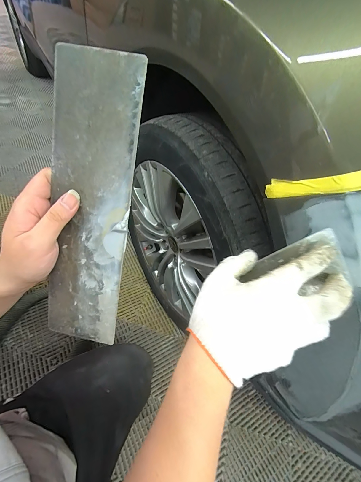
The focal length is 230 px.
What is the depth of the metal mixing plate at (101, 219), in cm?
26.2
